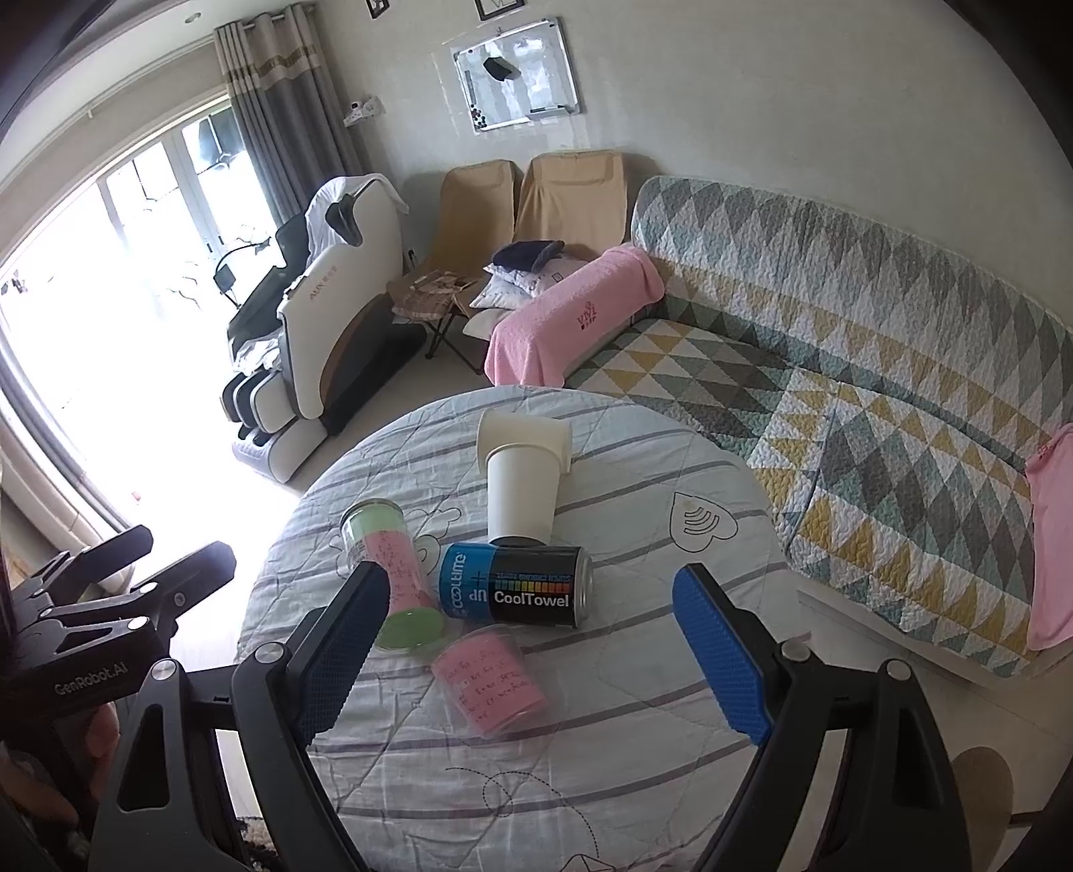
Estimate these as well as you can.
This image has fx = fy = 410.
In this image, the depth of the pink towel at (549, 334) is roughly 0.959 m.
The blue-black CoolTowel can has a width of 0.057 m.
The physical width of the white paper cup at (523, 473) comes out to 0.060 m.
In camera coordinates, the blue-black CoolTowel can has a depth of 0.295 m.
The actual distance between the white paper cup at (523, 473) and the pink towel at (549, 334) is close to 0.679 m.
